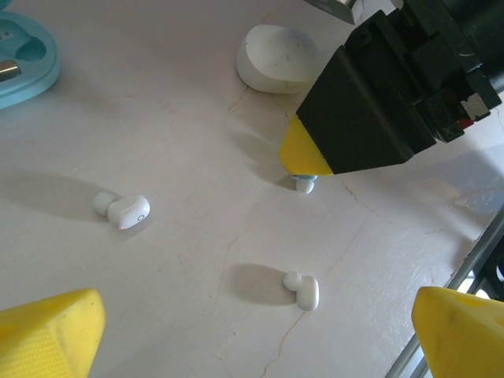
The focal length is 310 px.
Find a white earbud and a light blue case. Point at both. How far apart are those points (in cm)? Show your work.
White earbud: pixel (124, 212), depth ≈ 15.7 cm
Light blue case: pixel (27, 45), depth ≈ 15.2 cm
Gap in the image plane ≈ 9.6 cm
Depth gap = 15.7 − 15.2 = 0.5 cm
Total distance = √(gap in the image plane² + depth gap²) = √(9.6² + 0.5²) = 9.6 cm
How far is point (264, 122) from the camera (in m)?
0.216
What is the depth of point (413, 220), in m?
0.256
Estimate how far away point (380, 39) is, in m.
0.136
